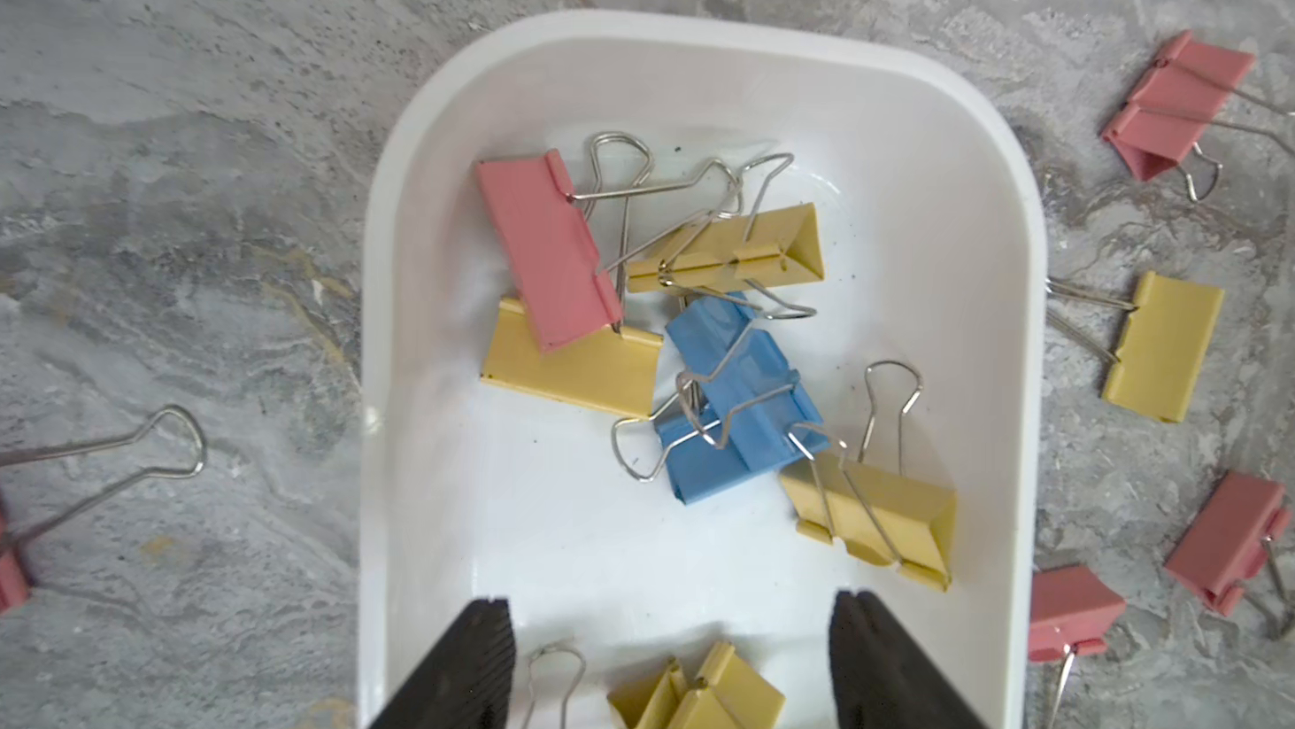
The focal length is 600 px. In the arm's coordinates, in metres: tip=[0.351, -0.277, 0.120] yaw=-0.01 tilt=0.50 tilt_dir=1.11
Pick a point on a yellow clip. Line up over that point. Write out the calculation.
Yellow clip: at (600, 374)
Going straight down, the gripper lands at: (598, 439)
Error right in the picture ≈ -0.001 m
Error up in the picture ≈ 0.022 m
Picture right, in the arm's axes = (cos(yaw), sin(yaw)) = (cos(-0.01), sin(-0.01)) = (1.000, -0.010)
Picture up, in the arm's axes = (-sin(yaw), cos(yaw)) = (0.010, 1.000)
Move = error right × picture right + error up × picture up = -0.001 × (1.000, -0.010) + 0.022 × (0.010, 1.000) = (-0.001, 0.022) m
Target = tip + move = (0.351, -0.277) + (-0.001, 0.022) = (0.350, -0.255) m
Distance to move = √((-0.001)² + 0.022²) = 0.022 m
Lined up already (within 0.02 m)? 0.022 ≥ 0.02, so no
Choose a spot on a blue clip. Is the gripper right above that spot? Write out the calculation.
Blue clip: at (718, 322)
Going straight down, the gripper lands at: (598, 439)
Error right in the picture ≈ 0.035 m
Error up in the picture ≈ 0.035 m
Picture right, in the arm's axes = (cos(yaw), sin(yaw)) = (cos(-0.01), sin(-0.01)) = (1.000, -0.010)
Picture up, in the arm's axes = (-sin(yaw), cos(yaw)) = (0.010, 1.000)
Move = error right × picture right + error up × picture up = 0.035 × (1.000, -0.010) + 0.035 × (0.010, 1.000) = (0.035, 0.035) m
Target = tip + move = (0.351, -0.277) + (0.035, 0.035) = (0.386, -0.242) m
Distance to move = √(0.035² + 0.035²) = 0.049 m
Lined up (within 0.02 m)? 0.049 ≥ 0.02, so no
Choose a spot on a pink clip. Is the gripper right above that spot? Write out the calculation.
Pink clip: at (571, 300)
Going straight down, the gripper lands at: (598, 439)
Error right in the picture ≈ -0.009 m
Error up in the picture ≈ 0.043 m
Picture right, in the arm's axes = (cos(yaw), sin(yaw)) = (cos(-0.01), sin(-0.01)) = (1.000, -0.010)
Picture up, in the arm's axes = (-sin(yaw), cos(yaw)) = (0.010, 1.000)
Move = error right × picture right + error up × picture up = -0.009 × (1.000, -0.010) + 0.043 × (0.010, 1.000) = (-0.009, 0.043) m
Target = tip + move = (0.351, -0.277) + (-0.009, 0.043) = (0.342, -0.234) m
Distance to move = √((-0.009)² + 0.043²) = 0.044 m
Lined up (within 0.02 m)? 0.044 ≥ 0.02, so no
